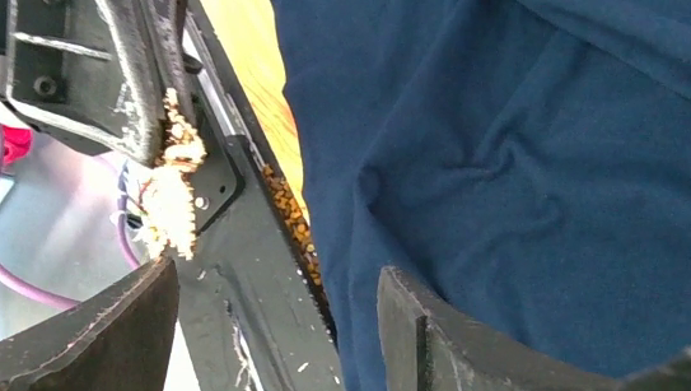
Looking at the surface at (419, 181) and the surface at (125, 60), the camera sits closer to the surface at (125, 60).
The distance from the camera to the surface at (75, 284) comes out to 52 centimetres.
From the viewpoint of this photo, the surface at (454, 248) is 28 centimetres away.
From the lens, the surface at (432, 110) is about 30 centimetres away.
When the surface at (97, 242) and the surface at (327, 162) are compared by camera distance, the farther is the surface at (97, 242).
